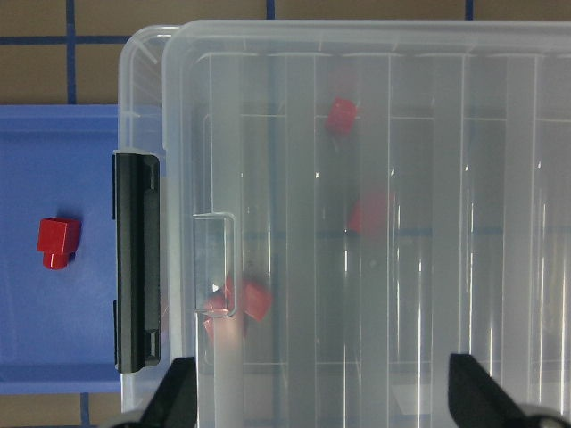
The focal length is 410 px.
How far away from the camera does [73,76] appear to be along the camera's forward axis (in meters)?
0.49

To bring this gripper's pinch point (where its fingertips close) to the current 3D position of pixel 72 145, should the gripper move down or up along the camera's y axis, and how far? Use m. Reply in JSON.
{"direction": "up", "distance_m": 0.141}

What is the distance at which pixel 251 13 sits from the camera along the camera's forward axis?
497 millimetres

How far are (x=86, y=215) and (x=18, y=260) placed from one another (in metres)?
0.10

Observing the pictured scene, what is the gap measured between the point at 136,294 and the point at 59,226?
0.651 feet

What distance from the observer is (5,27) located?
1.593 feet

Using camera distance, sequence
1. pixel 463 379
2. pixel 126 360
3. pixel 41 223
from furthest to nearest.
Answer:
pixel 41 223
pixel 126 360
pixel 463 379

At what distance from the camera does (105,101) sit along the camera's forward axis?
492 millimetres

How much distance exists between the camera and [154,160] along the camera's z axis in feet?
1.10

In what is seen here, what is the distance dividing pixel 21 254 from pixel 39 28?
10.65 inches

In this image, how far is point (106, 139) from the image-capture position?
0.49 m

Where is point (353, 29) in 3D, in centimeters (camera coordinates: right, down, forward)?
(4.6, -13.1, 29.0)

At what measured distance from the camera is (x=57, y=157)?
1.615ft

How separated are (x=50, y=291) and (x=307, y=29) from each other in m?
0.43

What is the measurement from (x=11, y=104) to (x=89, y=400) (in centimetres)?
36.9

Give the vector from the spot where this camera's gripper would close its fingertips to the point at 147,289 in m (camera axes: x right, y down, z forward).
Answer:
(-0.127, 0.003, 0.179)

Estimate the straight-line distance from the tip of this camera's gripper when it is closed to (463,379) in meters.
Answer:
0.05

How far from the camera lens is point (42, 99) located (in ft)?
1.60

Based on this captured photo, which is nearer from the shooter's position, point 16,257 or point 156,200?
point 156,200

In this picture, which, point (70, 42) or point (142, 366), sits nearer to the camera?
point (142, 366)

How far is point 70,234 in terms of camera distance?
48.1cm

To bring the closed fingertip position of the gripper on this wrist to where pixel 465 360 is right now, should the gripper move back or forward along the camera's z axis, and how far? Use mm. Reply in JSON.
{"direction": "back", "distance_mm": 24}

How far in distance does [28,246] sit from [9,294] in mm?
63

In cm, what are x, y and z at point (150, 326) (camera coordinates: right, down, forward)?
(-11.3, 9.1, 34.0)

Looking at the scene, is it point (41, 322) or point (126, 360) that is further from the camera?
point (41, 322)

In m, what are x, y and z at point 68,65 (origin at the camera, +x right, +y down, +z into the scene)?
(-0.260, -0.178, 0.489)

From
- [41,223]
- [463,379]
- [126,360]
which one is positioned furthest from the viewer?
[41,223]
